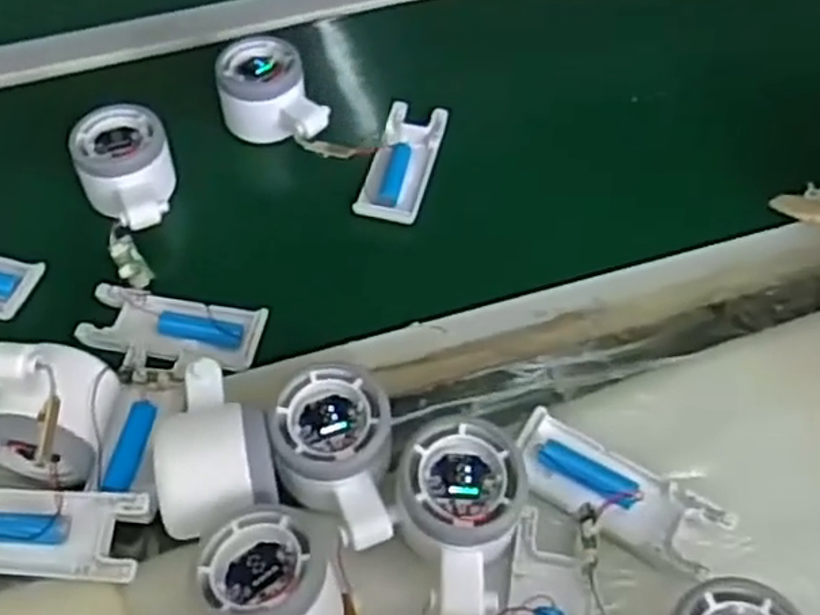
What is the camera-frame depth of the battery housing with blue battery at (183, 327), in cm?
51.0
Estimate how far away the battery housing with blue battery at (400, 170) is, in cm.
59.9
